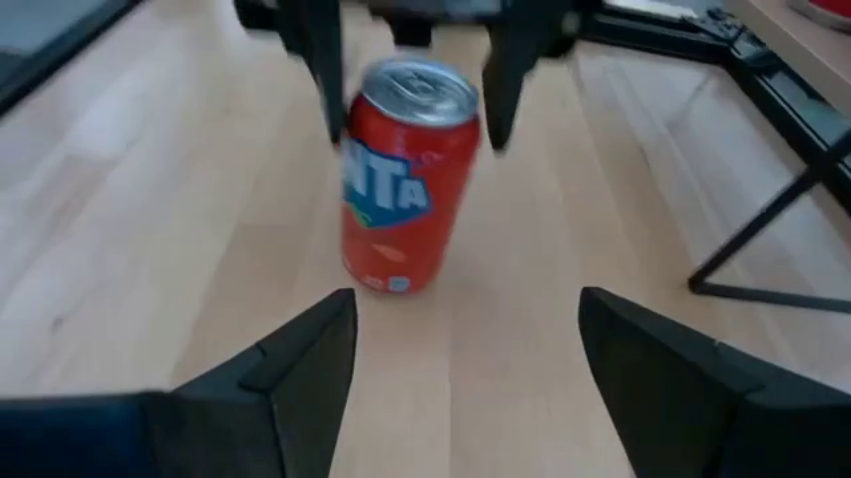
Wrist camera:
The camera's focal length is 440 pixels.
open gripper how much for the red Fanta can? Give it in centimetres.
Answer:
5.9 cm
Please estimate the real-world length of the red Fanta can, taking its longest visible dimension. Give it in centimetres.
Answer:
12.3 cm
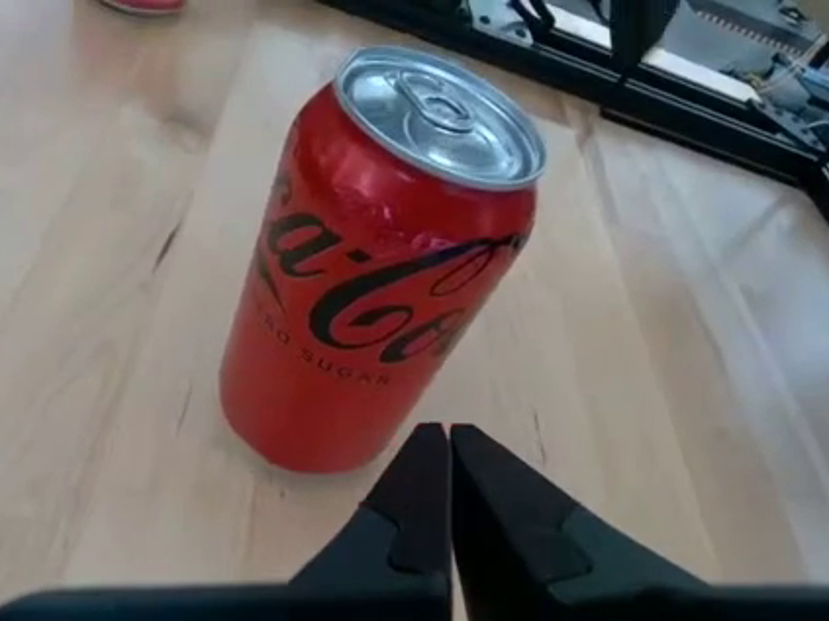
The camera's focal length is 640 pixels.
open gripper how much for the red cola can seen at (402, 198)? Give it in centimetres.
Answer:
5.5 cm
Please estimate the real-world length of the red cola can seen at (402, 198), taking its longest visible dimension. Give it in centimetres.
Answer:
11.9 cm
